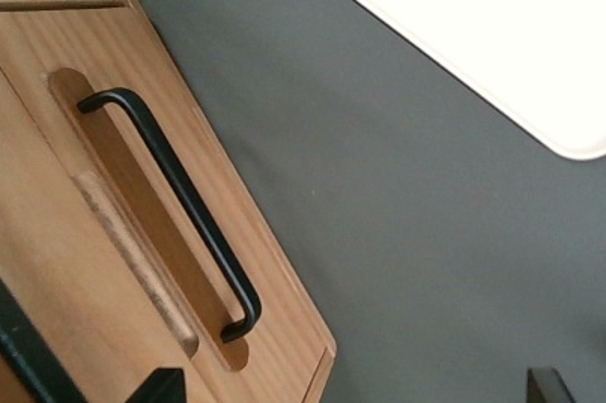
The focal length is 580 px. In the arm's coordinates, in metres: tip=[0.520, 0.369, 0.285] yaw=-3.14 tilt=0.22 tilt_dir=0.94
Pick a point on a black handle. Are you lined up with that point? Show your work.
Black handle: at (127, 98)
Going straight down, the gripper lands at: (427, 130)
Offset right in the picture: about -0.161 m
Offset up in the picture: about 0.046 m
Picture right, in the arm's axes = (cos(yaw), sin(yaw)) = (cos(-3.14), sin(-3.14)) = (-1.000, -0.002)
Picture up, in the arm's axes = (-sin(yaw), cos(yaw)) = (0.002, -1.000)
Move = offset right * picture right + offset up * picture up = -0.161 * (-1.000, -0.002) + 0.046 * (0.002, -1.000) = (0.161, -0.046) m
Target = tip + move = (0.520, 0.369) + (0.161, -0.046) = (0.681, 0.323) m
Distance to move = sqrt(0.161^2 + (-0.046)^2) = 0.167 m
Lined up (within 0.02 m)? 0.167 >= 0.02, so no
